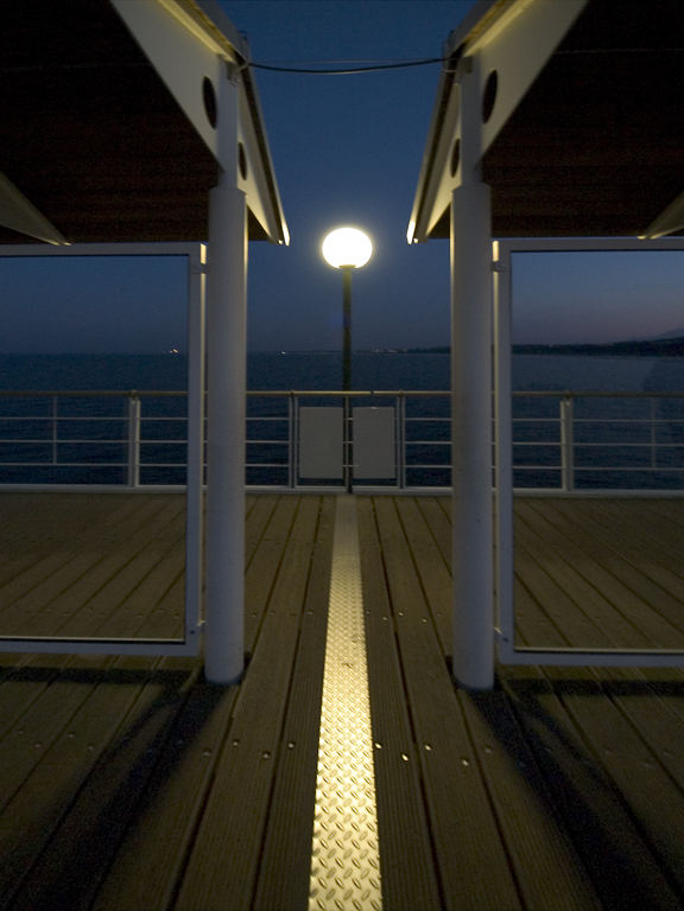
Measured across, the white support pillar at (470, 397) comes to 0.18m.
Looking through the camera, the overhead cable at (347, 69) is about 3.12m away.
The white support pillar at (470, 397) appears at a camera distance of 2.95m.
